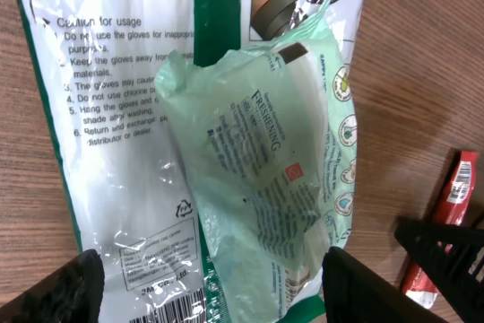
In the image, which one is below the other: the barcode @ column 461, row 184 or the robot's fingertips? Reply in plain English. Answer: In the image, the robot's fingertips are below the barcode @ column 461, row 184.
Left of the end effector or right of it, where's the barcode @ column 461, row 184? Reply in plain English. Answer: To center on the barcode @ column 461, row 184, the arm must translate right.
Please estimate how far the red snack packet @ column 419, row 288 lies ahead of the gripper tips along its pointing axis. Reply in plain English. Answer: The approach depth from the fingertips to the red snack packet @ column 419, row 288 is about 0.104 m.
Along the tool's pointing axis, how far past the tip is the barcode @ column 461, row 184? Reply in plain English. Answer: For the fingertips to be even with the barcode @ column 461, row 184, the arm must advance 0.119 m.
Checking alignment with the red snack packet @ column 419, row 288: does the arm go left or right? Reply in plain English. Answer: Measured against the claw, the red snack packet @ column 419, row 288 lies right.
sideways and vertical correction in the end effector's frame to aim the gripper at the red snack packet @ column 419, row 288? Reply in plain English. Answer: In the tool frame, pointing the fingers straight at the red snack packet @ column 419, row 288 calls for a shift of 0.176 m right and 0.134 m down.
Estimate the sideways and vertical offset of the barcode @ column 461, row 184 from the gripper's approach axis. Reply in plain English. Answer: To center the barcode @ column 461, row 184 on the tool axis, the gripper moves 0.188 m right and 0.039 m down.
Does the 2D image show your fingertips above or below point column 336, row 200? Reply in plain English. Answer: The fingertips appear below point column 336, row 200 in the 2D image.
